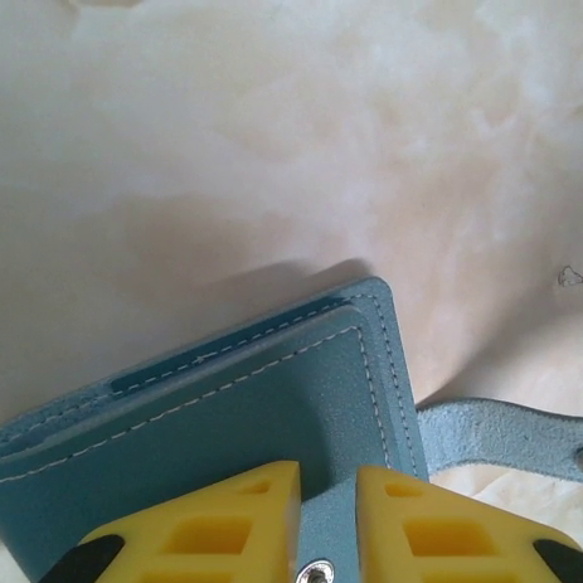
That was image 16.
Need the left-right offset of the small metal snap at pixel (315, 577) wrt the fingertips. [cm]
left: 0.3 centimeters
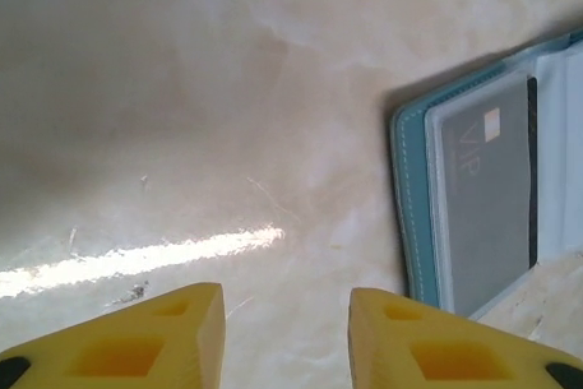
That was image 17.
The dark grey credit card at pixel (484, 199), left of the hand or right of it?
right
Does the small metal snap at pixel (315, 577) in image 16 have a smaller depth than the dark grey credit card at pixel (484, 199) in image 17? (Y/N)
Y
